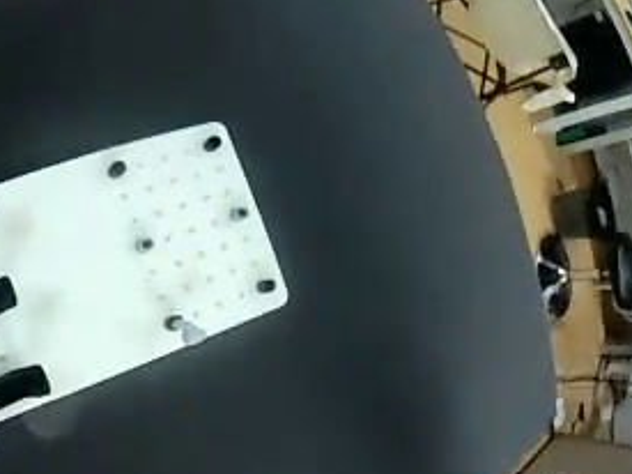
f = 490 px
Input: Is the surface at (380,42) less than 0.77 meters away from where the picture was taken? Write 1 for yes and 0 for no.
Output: 1
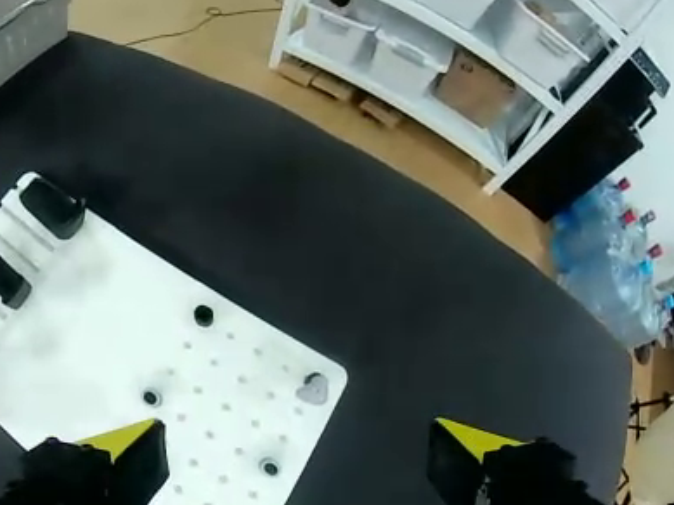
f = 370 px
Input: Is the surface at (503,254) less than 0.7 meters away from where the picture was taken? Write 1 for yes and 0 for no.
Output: 1
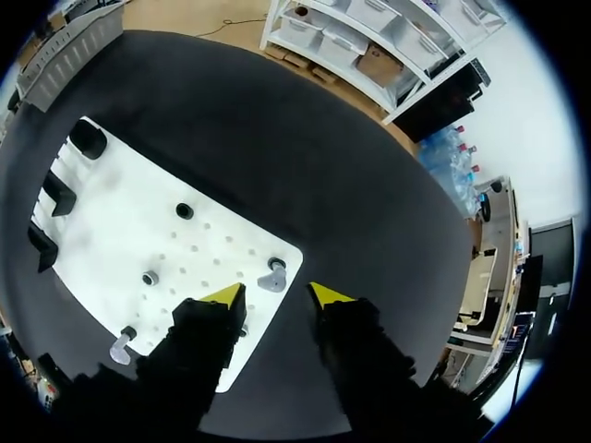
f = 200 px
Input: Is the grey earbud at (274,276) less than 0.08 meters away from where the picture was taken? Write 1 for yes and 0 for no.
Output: 0
